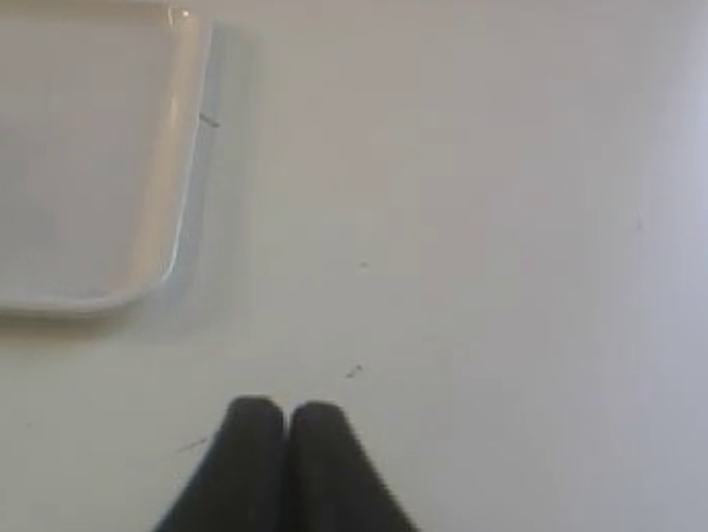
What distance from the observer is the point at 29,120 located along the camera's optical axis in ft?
1.486

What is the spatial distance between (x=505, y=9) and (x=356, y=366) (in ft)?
1.039

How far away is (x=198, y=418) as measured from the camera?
324mm

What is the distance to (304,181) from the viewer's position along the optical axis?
43.3 centimetres

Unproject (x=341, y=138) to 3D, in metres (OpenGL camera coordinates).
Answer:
(-0.006, 0.059, -0.464)

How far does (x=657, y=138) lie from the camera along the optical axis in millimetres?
488

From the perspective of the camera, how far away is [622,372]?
35.9 centimetres

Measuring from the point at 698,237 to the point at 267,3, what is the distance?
0.278 metres

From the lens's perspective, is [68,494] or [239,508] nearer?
[239,508]

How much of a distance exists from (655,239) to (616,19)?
0.704 ft

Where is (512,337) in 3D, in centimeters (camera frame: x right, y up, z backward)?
(5.6, -2.5, -36.8)

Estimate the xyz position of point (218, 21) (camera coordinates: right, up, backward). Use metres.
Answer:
(-0.075, 0.135, -0.550)

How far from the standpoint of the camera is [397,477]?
313 mm

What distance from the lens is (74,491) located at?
0.973ft

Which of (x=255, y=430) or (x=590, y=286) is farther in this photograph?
(x=590, y=286)

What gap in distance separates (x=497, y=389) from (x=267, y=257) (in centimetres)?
10.2

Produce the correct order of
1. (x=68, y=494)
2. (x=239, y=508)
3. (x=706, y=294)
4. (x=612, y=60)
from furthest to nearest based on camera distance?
(x=612, y=60) > (x=706, y=294) > (x=68, y=494) > (x=239, y=508)

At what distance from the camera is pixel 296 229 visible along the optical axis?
40.7 centimetres

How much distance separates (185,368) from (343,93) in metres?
0.204

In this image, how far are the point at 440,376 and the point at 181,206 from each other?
0.430 feet

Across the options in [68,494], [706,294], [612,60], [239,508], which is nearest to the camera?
[239,508]

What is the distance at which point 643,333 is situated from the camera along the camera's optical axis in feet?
1.234

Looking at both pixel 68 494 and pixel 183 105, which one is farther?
pixel 183 105
